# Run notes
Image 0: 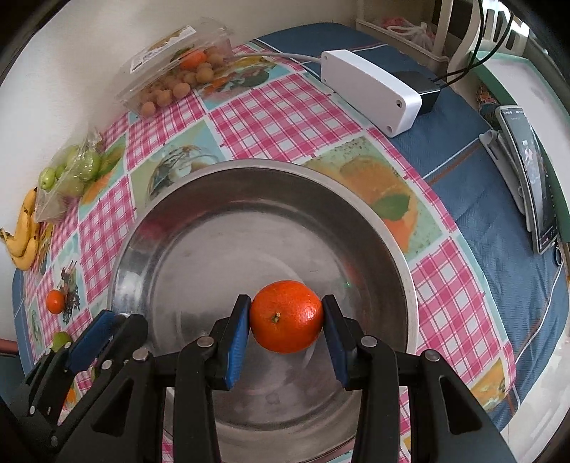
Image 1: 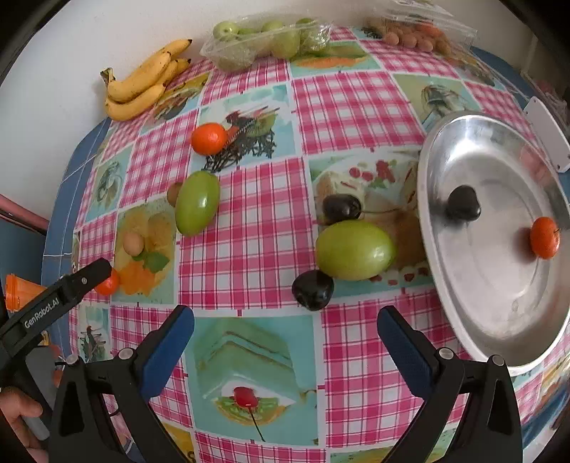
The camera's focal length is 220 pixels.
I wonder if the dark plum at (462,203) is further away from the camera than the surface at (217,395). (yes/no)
no
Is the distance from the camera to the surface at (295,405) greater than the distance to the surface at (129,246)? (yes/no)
no
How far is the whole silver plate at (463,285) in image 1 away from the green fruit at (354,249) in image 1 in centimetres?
about 10.0 cm
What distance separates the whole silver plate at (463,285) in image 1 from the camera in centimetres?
about 12.3 cm
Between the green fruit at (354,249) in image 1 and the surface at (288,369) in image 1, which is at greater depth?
the surface at (288,369) in image 1
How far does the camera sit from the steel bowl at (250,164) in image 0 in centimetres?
about 14.7 cm
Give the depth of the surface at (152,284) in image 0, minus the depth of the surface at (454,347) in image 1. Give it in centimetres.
5.4 cm
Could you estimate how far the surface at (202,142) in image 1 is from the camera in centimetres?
about 18.2 cm
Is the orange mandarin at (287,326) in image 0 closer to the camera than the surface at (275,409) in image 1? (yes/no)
yes
